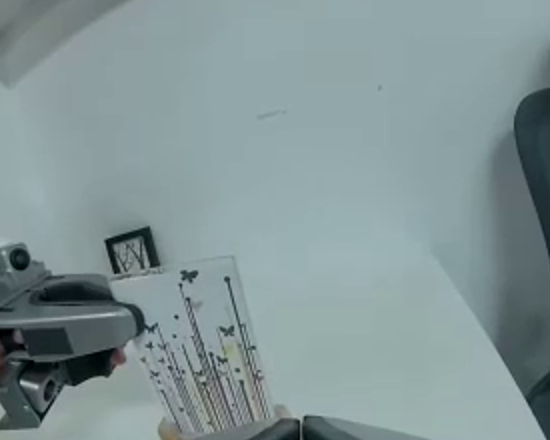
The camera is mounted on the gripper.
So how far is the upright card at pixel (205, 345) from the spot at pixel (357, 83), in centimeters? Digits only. 43.3
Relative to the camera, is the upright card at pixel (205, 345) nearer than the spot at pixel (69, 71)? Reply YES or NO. YES
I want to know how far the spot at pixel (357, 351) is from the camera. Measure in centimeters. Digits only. 31.9
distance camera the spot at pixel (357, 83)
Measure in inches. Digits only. 17.7
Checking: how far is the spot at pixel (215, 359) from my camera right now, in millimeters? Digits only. 178
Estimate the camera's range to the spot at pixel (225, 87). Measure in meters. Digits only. 0.493
